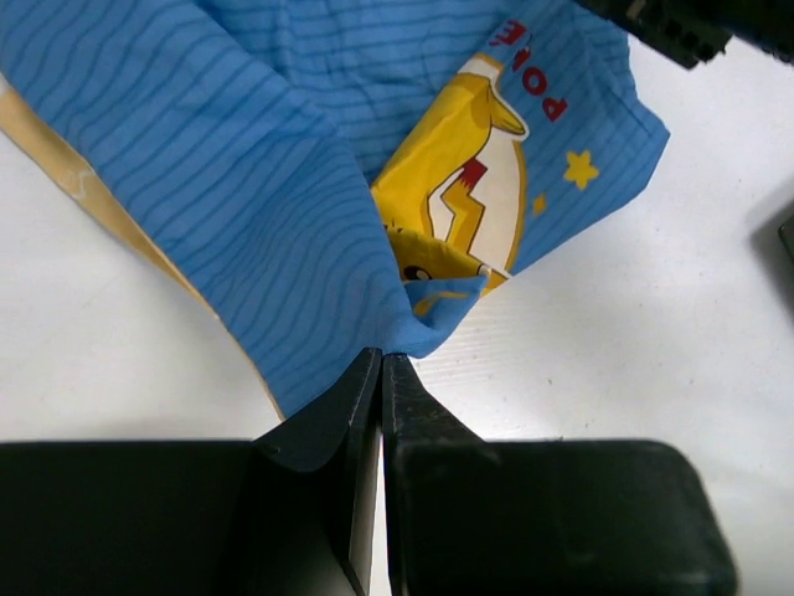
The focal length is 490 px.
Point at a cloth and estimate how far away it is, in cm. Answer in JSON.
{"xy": [227, 130], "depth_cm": 27.8}
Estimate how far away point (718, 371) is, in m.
0.411
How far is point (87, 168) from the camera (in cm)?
28.4
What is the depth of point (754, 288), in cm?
41.7
